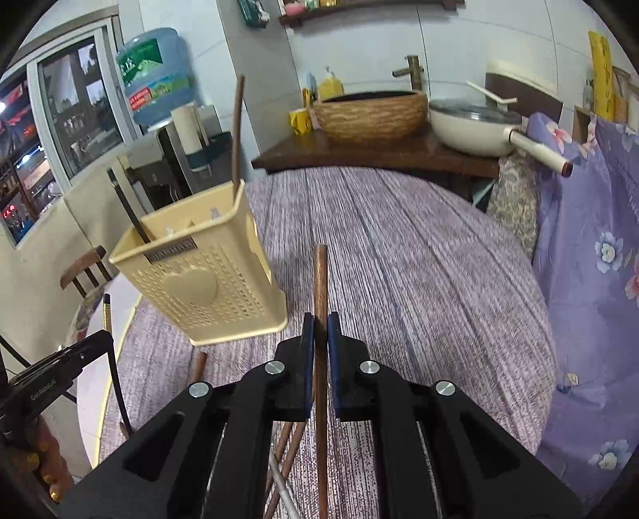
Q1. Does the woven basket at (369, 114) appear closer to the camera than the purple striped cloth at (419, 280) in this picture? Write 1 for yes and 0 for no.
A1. 0

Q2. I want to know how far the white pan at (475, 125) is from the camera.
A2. 43cm

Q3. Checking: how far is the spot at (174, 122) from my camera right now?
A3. 61cm

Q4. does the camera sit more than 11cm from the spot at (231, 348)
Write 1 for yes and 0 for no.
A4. 1

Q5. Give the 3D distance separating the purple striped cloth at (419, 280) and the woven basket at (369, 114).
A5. 51cm

